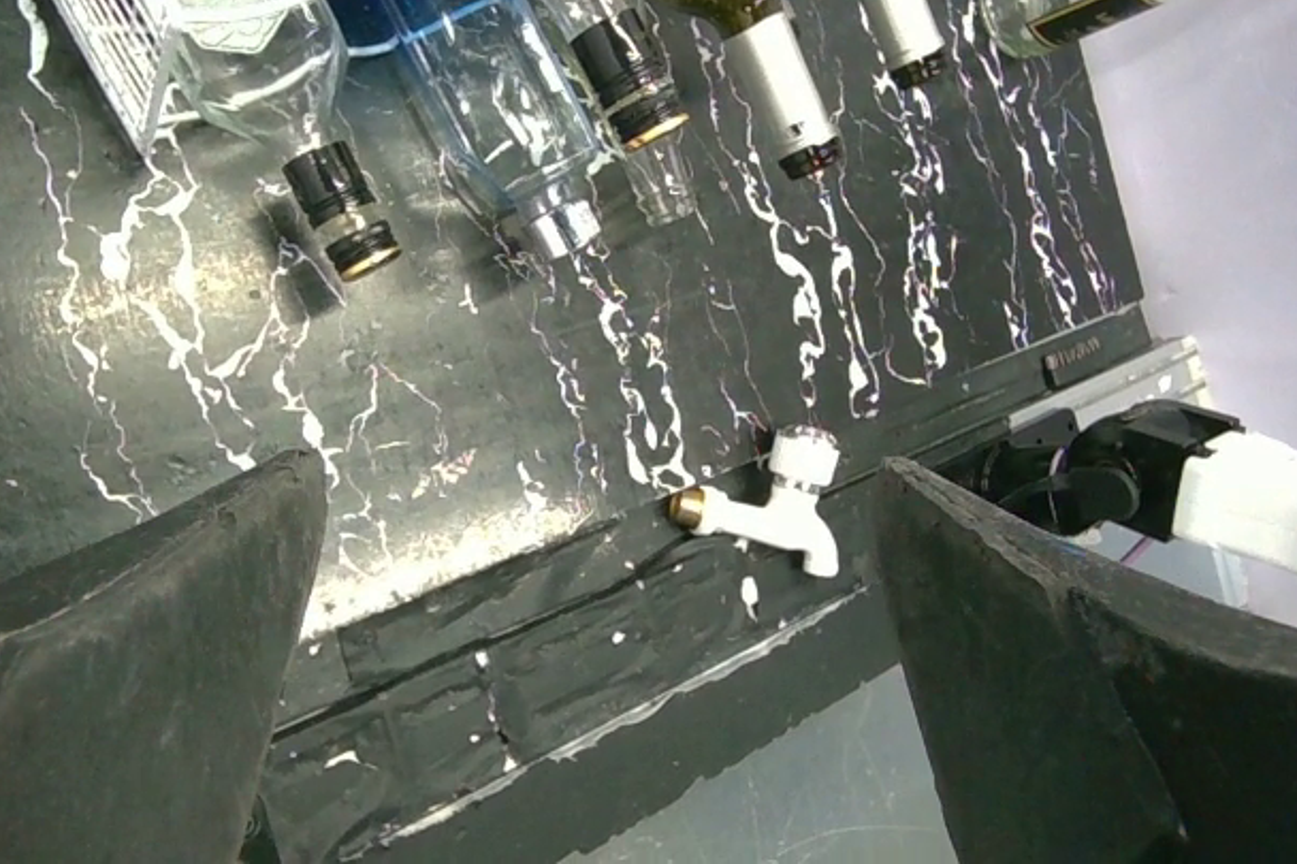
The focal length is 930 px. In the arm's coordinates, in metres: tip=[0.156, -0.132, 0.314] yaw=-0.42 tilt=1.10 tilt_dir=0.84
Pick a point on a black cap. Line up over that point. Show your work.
Black cap: at (815, 158)
Where the gripper would land: (247, 481)
Offset right in the image ≈ 0.199 m
Offset up in the image ≈ 0.140 m
Image right, in the arm's axes = (cos(yaw), sin(yaw)) = (cos(-0.42), sin(-0.42)) = (0.913, -0.408)
Image up, in the arm's axes = (-sin(yaw), cos(yaw)) = (0.408, 0.913)
Move = offset right × image right + offset up × image up = 0.199 × (0.913, -0.408) + 0.140 × (0.408, 0.913) = (0.239, 0.047) m
Goal = tip + move = (0.156, -0.132) + (0.239, 0.047) = (0.395, -0.085) m
Length of the move = √(0.239² + 0.047²) = 0.244 m
Already lined up (within 0.02 m)? 0.244 ≥ 0.02, so no
